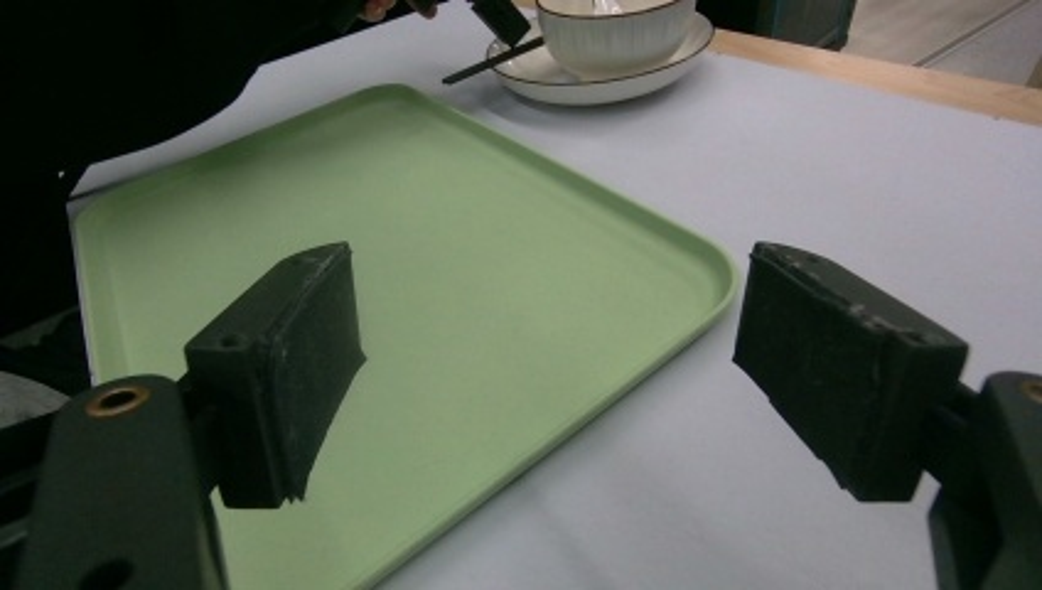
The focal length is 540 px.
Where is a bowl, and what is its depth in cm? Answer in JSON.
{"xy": [613, 38], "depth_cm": 36.4}
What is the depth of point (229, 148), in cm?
42.0
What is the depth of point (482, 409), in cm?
21.9
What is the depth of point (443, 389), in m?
0.229
